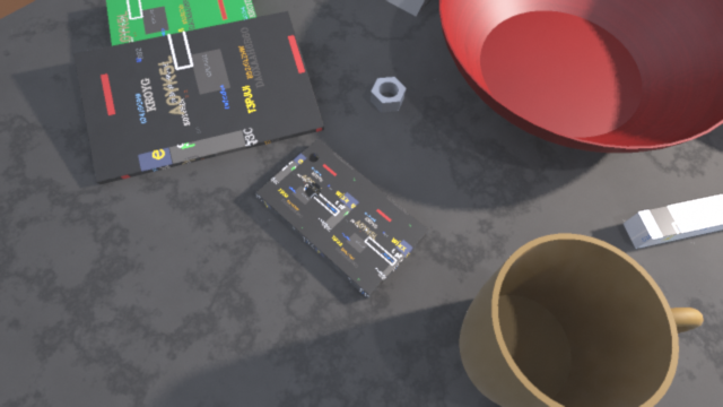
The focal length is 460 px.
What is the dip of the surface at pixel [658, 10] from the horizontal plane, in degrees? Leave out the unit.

48

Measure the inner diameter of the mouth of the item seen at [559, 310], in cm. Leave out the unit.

8.4

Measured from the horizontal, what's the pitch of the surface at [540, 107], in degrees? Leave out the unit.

0

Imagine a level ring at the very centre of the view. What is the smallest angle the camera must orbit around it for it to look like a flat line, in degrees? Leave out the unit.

65

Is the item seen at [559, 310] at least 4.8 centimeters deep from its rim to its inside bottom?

Yes.

